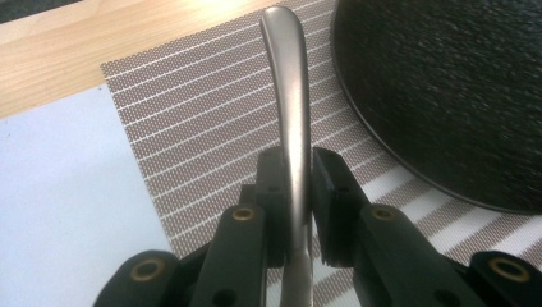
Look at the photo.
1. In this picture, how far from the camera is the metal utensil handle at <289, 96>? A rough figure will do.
~10 centimetres.
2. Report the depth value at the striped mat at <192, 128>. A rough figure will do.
~17 centimetres.
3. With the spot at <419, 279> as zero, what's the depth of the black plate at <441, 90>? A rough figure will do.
~14 centimetres.
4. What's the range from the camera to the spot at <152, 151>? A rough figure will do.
~17 centimetres.
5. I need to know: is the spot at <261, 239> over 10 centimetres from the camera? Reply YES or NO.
NO.
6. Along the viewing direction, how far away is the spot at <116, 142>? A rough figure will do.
~17 centimetres.
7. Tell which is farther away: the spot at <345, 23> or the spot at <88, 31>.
The spot at <88, 31>.
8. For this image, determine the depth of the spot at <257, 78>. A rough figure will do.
~19 centimetres.
